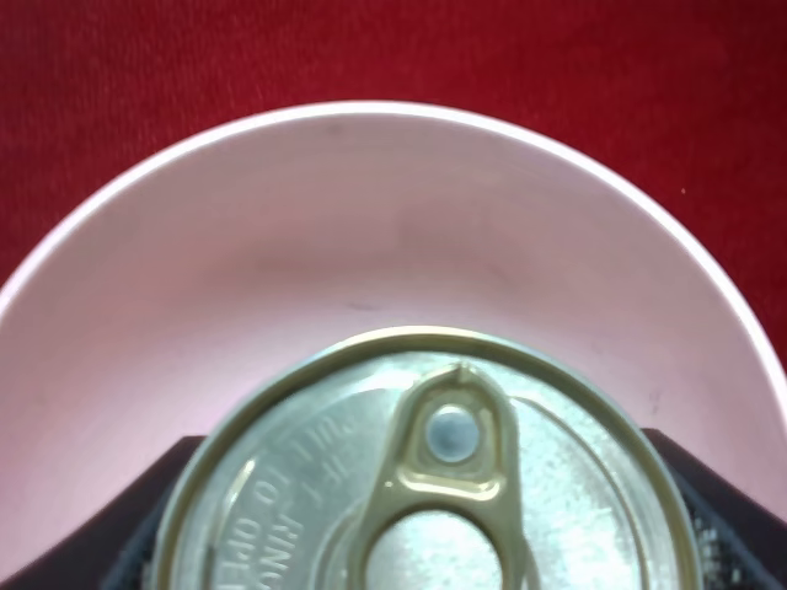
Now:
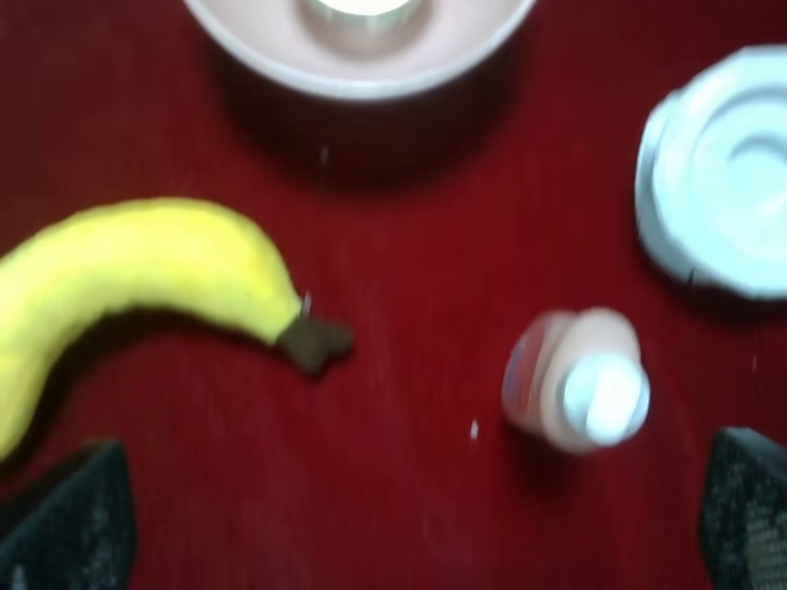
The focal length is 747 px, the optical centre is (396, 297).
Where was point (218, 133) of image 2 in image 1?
out of view
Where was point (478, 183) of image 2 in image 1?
out of view
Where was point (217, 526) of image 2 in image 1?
out of view
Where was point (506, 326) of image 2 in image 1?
out of view
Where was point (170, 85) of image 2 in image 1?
out of view
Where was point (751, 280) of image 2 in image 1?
out of view
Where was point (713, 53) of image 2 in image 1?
out of view
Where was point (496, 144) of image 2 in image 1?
out of view
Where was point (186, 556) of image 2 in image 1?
out of view
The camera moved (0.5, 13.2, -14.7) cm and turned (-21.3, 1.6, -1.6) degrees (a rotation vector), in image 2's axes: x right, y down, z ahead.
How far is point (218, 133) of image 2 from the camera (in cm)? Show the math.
Match in image 1: out of view, so can't triangulate
Depth: about 34.7 cm
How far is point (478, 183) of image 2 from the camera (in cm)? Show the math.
Match in image 1: out of view, so can't triangulate
Depth: about 35.0 cm
